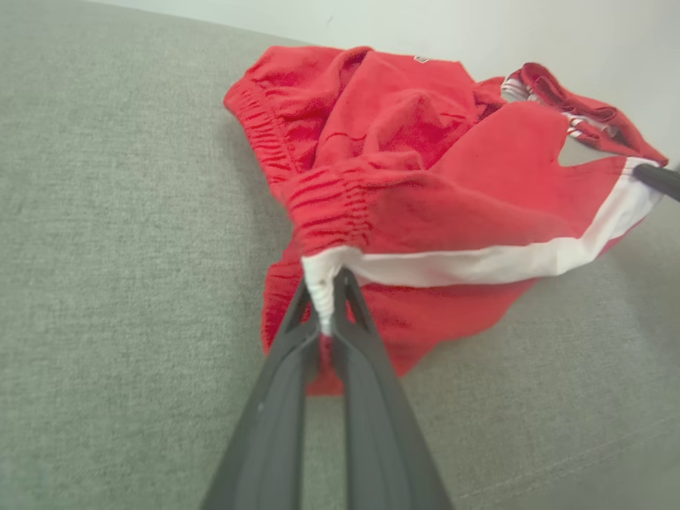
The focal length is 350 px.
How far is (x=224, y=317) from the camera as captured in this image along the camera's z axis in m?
0.139

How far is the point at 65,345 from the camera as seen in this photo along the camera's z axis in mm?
113

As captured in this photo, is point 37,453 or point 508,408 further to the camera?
point 508,408

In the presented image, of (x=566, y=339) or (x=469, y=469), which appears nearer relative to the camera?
(x=469, y=469)

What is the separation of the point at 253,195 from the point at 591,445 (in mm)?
214

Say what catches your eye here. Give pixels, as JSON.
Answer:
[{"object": "elastic waistband", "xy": [329, 205]}]

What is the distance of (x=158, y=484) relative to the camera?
0.103 metres

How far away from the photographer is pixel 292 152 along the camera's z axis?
17.6 centimetres

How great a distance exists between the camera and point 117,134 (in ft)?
0.587

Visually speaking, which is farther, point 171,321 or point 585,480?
point 585,480

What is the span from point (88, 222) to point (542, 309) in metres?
0.243

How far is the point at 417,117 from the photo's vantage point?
0.224 meters

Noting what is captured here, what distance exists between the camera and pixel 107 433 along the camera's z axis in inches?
4.09

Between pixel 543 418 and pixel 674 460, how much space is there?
9.0 centimetres

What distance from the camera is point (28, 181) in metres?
0.146

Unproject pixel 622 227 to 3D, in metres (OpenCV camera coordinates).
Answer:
(0.198, -0.020, 0.245)

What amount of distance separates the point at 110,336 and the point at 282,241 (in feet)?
0.277

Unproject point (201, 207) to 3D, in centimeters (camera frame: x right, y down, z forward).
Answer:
(-6.8, -2.4, 16.7)
